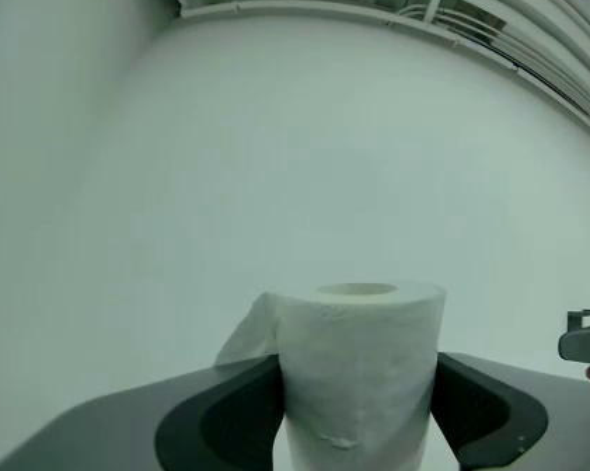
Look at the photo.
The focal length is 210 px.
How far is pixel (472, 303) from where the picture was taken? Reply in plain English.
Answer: In camera coordinates, pixel (472, 303) has a depth of 46.7 cm.
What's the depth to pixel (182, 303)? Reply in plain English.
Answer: Pixel (182, 303) is at a depth of 54.8 cm.
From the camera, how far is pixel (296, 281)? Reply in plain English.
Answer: The z-distance from the camera to pixel (296, 281) is 53.7 cm.
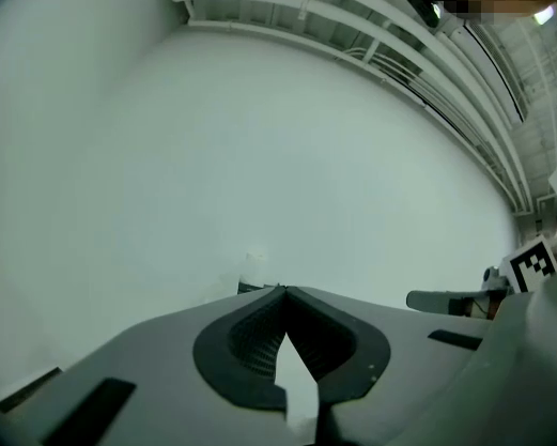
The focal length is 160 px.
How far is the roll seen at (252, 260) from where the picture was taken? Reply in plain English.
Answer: In camera coordinates, the roll seen at (252, 260) has a depth of 55.9 cm.
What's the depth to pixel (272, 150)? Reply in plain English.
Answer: Pixel (272, 150) is at a depth of 63.3 cm.
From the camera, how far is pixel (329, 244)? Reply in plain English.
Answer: The z-distance from the camera to pixel (329, 244) is 62.6 cm.
